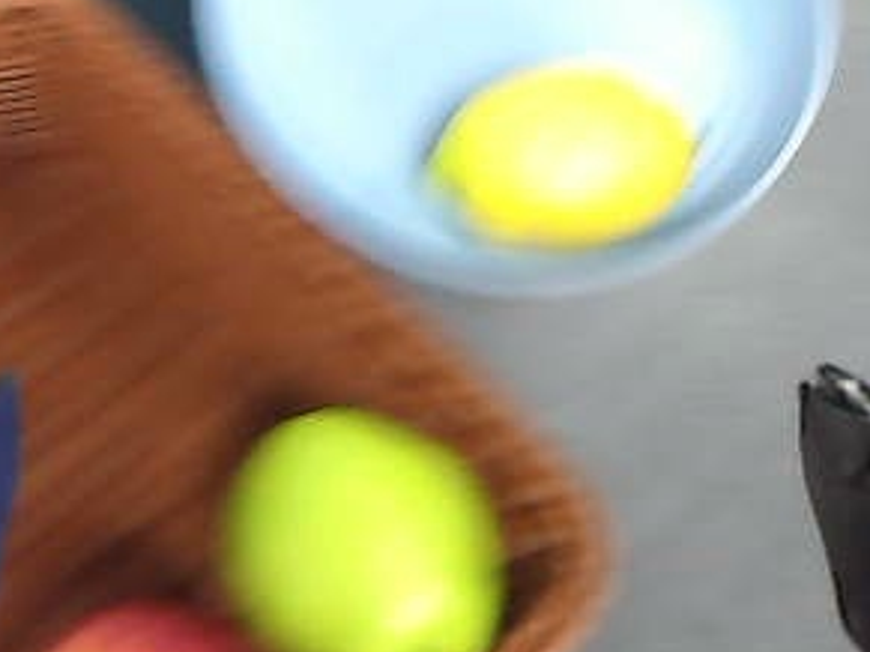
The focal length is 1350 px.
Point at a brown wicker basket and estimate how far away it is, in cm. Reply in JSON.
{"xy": [13, 198], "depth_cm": 50.6}
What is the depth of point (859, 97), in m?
0.543
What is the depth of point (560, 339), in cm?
48.7
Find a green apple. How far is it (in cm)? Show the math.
Position in the image: (366, 566)
Opposite edges: (234, 485), (496, 628)
Apparent size = √((496 - 234)² + (628 - 485)²) = 298 px
Real size ≈ 8.4 cm
Distance = focal length × real size / apparent size = 1350 × 8.4 / 298 = 38.1 cm
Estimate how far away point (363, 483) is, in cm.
37.5
